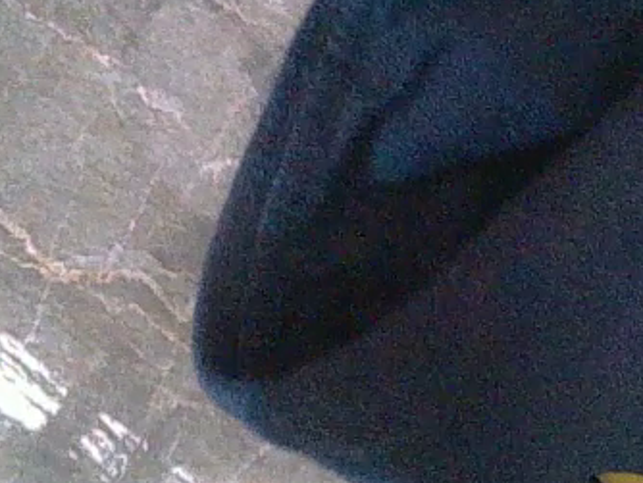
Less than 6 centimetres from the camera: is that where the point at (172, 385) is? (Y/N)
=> N
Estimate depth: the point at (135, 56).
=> ~12.0 centimetres
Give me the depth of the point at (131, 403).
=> ~13.1 centimetres
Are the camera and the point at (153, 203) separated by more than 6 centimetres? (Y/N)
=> Y
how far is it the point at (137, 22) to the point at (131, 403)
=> ~6.3 centimetres
